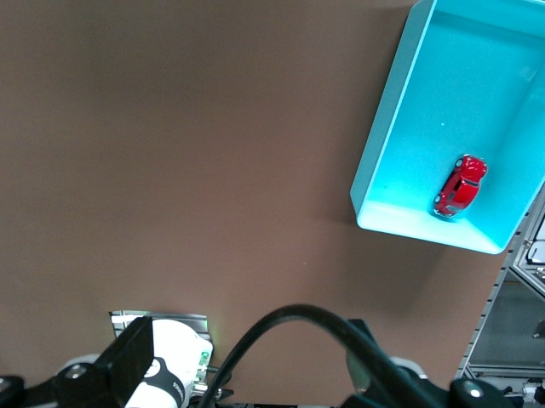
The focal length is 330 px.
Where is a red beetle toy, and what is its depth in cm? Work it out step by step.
Location: (459, 184)
Edges: (444, 217), (478, 158)
Size in pixels = √((478 − 444)² + (217 − 158)²) = 68 px
Physical size ≈ 10.1 cm
Distance from the camera = focal length × physical size ÷ size in pixels = 330 × 10.1 ÷ 68 = 49.0 cm
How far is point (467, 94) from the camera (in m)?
0.474
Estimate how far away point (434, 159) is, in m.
0.507
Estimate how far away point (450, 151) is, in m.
0.505
